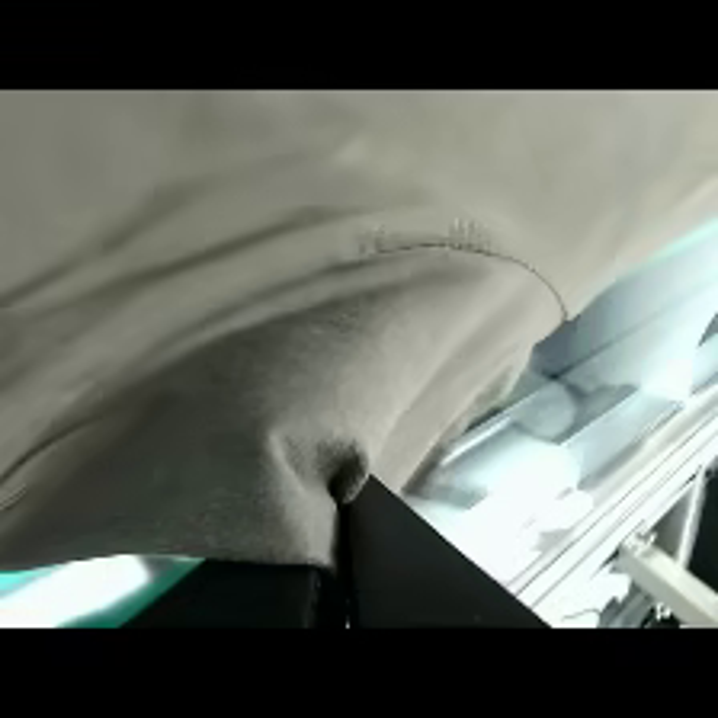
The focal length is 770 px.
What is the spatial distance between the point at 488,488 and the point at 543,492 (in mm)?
56

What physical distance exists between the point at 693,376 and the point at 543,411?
0.196 metres

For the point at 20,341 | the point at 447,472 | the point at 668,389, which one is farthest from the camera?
the point at 668,389

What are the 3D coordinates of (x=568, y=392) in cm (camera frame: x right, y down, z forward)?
(13.4, 1.2, 44.1)

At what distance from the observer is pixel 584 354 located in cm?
44.1

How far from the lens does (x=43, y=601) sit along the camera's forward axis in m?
0.244

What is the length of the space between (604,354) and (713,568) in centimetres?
29.0

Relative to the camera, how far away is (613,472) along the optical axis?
504 millimetres

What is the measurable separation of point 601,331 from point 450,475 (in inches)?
5.52

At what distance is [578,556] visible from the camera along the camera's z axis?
487 mm

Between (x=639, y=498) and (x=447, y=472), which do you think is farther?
(x=639, y=498)

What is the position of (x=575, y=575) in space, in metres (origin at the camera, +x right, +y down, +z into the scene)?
(0.151, 0.128, 0.482)

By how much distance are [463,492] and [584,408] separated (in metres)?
0.118

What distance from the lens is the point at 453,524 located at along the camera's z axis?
1.233 ft

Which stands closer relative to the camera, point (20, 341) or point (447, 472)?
point (20, 341)

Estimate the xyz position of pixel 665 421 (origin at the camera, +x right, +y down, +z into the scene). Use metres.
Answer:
(0.234, 0.035, 0.544)

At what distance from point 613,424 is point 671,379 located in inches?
2.98

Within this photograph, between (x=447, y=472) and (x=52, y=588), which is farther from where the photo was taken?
(x=447, y=472)

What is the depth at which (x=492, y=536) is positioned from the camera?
0.405 m

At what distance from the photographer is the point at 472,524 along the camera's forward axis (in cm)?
38.8

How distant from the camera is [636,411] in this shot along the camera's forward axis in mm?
500

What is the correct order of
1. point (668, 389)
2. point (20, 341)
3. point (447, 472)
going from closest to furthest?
point (20, 341), point (447, 472), point (668, 389)

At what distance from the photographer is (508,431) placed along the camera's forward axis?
40.4cm
